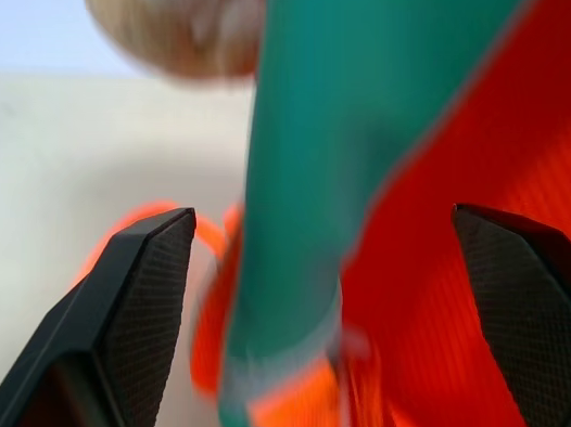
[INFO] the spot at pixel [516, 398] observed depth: 7.9cm.
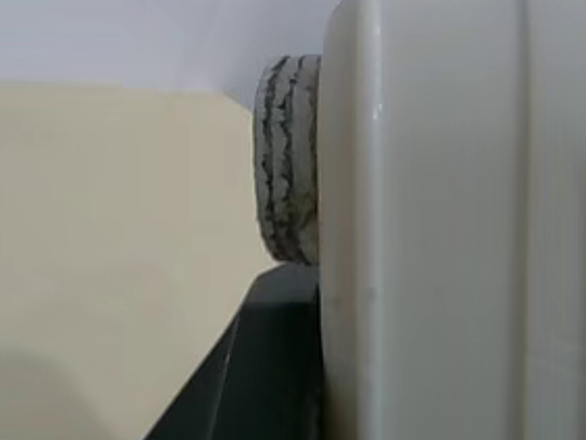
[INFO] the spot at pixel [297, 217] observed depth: 7.9cm.
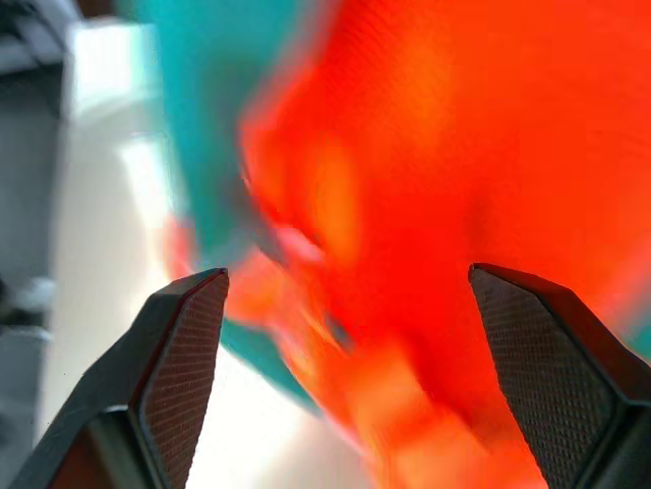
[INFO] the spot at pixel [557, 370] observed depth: 6.9cm.
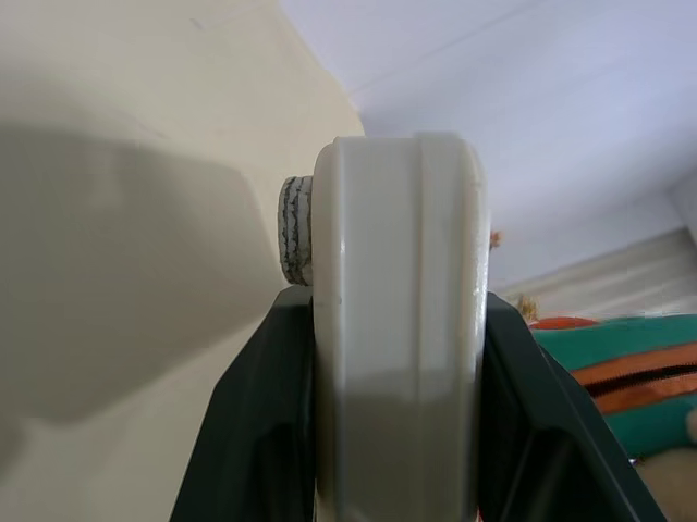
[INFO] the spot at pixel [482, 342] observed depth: 6.7cm.
